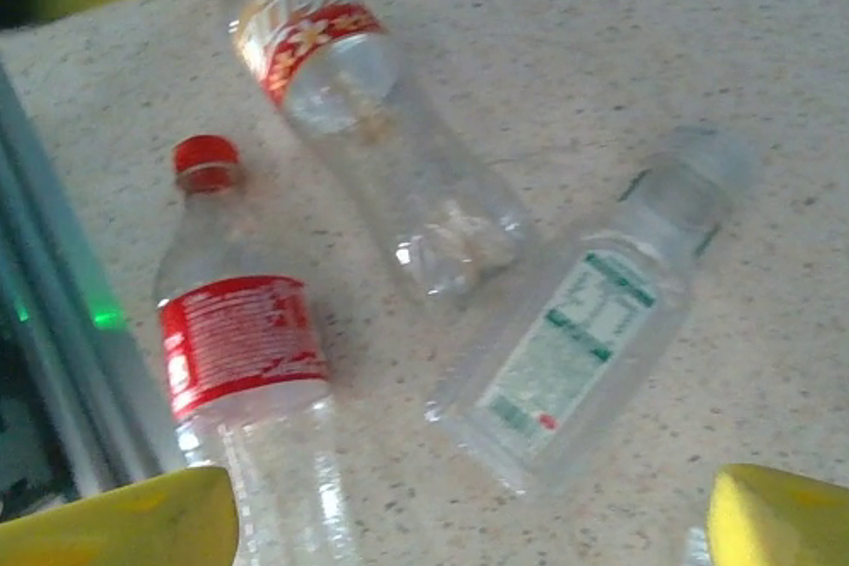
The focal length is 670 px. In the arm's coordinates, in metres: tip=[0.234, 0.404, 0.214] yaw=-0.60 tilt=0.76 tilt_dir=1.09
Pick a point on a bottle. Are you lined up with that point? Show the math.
Bottle: at (250, 402)
Where the gripper would land if lowered straight down: (514, 471)
Gap right in the image ≈ -0.101 m
Gap up in the image ≈ 0.025 m
Image right, in the arm's axes = (cos(yaw), sin(yaw)) = (cos(-0.60), sin(-0.60)) = (0.825, -0.565)
Image up, in the arm's axes = (-sin(yaw), cos(yaw)) = (0.565, 0.825)
Move = gap right * image right + gap up * image up = -0.101 * (0.825, -0.565) + 0.025 * (0.565, 0.825) = (-0.069, 0.078) m
New position = tip + move = (0.234, 0.404) + (-0.069, 0.078) = (0.165, 0.482) m
Distance to move = sqrt((-0.069)^2 + 0.078^2) = 0.104 m
Lined up (within 0.02 m)? 0.104 >= 0.02, so no
